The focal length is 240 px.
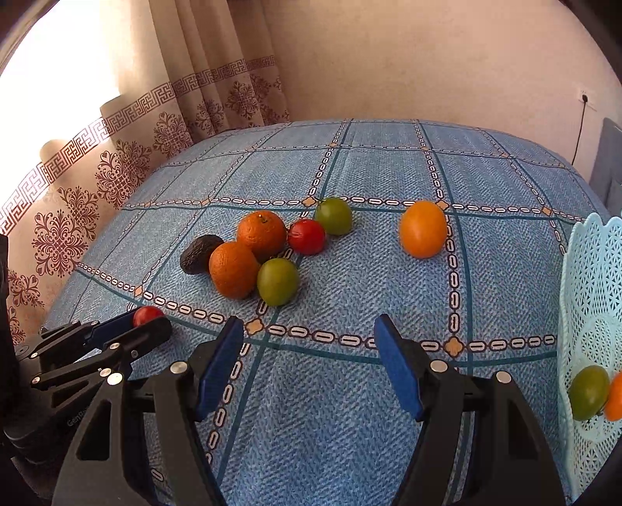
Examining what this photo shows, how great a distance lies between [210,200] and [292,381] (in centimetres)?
21.9

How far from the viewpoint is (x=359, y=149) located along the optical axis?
0.927 feet

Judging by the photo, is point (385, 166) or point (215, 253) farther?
point (385, 166)

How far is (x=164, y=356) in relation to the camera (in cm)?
14.2

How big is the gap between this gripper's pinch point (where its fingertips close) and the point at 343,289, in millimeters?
38

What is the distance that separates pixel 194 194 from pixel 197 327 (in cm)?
19.2

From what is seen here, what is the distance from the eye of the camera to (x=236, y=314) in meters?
0.159

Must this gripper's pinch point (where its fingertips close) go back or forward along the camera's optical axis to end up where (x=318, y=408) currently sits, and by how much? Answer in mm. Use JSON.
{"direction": "back", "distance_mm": 19}

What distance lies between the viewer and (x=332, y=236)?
0.192 m

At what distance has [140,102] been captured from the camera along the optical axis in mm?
380

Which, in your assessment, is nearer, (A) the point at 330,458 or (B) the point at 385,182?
(A) the point at 330,458

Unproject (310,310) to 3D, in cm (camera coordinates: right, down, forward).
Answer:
(0.1, 3.4, 15.0)

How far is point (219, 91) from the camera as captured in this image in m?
0.599

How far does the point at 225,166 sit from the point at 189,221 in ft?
0.381

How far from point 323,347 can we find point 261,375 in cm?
4.1

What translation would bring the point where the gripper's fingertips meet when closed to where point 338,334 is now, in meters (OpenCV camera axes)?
(0.017, 0.010, 0.009)

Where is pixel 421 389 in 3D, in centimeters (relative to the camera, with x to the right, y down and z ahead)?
(3.8, 4.4, 6.5)

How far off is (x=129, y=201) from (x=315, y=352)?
0.403m

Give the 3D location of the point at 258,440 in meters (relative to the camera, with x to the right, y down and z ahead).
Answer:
(-0.027, 0.099, 0.100)

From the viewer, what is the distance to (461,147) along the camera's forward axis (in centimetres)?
26.1

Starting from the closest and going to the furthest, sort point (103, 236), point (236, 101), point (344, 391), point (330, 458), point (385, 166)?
point (330, 458), point (344, 391), point (385, 166), point (103, 236), point (236, 101)

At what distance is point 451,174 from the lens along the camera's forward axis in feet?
0.711

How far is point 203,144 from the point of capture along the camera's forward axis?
1.436ft

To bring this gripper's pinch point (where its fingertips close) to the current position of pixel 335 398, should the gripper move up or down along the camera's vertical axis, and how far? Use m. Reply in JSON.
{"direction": "down", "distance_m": 0.040}

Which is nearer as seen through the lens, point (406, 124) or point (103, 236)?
point (103, 236)

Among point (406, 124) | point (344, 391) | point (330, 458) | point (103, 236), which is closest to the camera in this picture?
point (330, 458)

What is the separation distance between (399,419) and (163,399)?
4.25 inches
